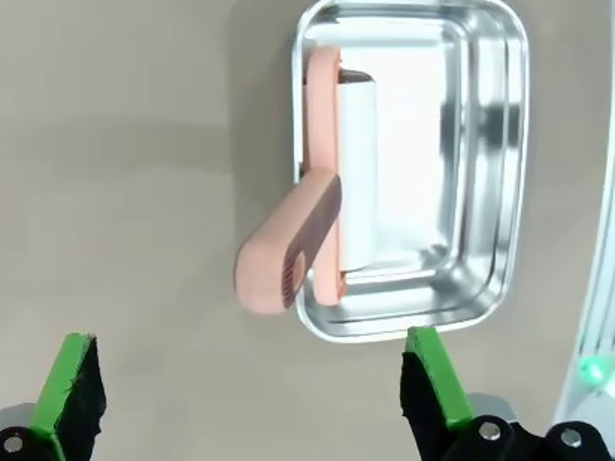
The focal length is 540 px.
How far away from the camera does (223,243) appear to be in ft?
1.05

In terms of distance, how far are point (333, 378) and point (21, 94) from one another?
0.892 feet

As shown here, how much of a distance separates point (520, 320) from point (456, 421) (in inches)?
12.09

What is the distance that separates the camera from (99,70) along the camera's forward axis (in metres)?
0.28

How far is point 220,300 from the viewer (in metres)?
0.33

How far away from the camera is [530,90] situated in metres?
0.33

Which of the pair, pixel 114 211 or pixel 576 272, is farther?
pixel 576 272

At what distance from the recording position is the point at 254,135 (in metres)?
0.30

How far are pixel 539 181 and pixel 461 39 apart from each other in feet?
0.38

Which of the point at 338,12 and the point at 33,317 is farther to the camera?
the point at 33,317

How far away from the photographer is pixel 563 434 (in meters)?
0.10

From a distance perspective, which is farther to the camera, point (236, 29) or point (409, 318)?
point (409, 318)

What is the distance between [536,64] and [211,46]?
209 millimetres

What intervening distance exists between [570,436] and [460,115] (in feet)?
0.82

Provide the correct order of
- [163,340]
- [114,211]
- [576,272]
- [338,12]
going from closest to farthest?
[338,12] → [114,211] → [163,340] → [576,272]

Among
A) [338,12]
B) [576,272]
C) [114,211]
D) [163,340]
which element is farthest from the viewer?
[576,272]

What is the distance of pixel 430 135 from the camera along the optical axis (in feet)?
1.07

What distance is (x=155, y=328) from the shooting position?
13.00 inches

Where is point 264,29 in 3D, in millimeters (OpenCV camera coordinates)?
(-22, -111, 286)

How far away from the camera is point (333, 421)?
382 millimetres

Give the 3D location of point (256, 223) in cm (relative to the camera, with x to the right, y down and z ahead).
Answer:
(-3.0, -0.4, 32.1)

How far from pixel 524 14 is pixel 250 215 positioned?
8.57 inches

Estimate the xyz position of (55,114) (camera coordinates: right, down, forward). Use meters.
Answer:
(-0.141, -0.065, 0.277)
